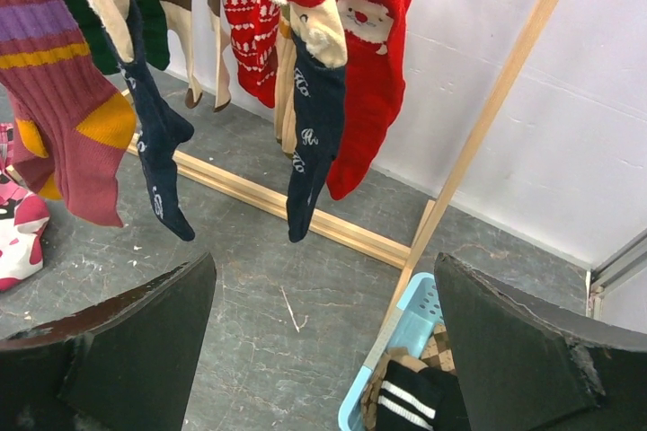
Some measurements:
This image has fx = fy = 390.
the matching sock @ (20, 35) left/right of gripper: Left.
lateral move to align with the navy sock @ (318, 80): Left: 0.5 centimetres.
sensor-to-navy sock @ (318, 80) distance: 26.3 centimetres.
